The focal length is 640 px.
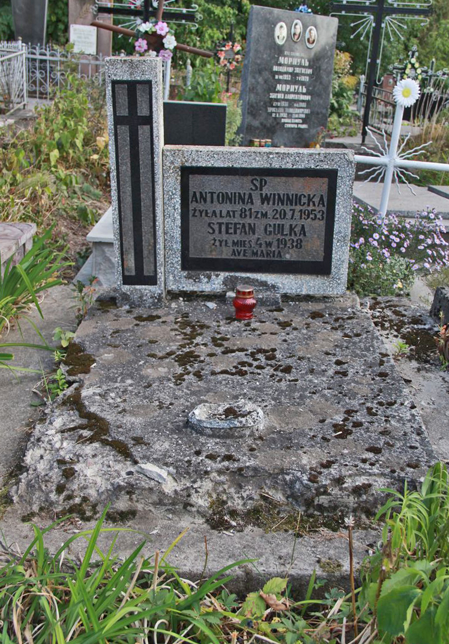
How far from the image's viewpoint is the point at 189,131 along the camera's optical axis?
6.15m

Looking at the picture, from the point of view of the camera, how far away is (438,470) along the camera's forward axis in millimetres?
2025

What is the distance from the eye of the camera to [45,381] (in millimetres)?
2906

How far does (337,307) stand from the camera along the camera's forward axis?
378 cm

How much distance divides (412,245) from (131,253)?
2230 mm

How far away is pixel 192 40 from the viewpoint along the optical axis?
19.7 m

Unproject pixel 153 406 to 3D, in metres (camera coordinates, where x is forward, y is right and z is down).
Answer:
(2.72, -0.30, 0.36)

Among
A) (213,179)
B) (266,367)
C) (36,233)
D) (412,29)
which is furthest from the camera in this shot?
(412,29)

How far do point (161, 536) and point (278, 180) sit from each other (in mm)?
2238

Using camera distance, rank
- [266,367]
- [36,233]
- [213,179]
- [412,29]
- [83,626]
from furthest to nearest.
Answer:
[412,29], [36,233], [213,179], [266,367], [83,626]

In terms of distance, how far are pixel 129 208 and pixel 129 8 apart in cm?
753

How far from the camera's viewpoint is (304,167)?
144 inches

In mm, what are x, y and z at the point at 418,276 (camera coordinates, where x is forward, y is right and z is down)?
(4848, 1464, -347)

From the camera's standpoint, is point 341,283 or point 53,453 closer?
point 53,453

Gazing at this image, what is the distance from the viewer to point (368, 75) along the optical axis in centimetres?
1197

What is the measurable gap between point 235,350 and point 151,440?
88 centimetres

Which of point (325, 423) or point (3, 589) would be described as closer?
point (3, 589)

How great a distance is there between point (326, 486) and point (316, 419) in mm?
434

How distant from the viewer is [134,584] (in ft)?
6.00

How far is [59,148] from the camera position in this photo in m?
6.70

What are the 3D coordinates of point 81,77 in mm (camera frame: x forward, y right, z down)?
(11734, -2621, -4477)

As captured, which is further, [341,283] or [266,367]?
[341,283]

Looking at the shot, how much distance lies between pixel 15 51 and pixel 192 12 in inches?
123
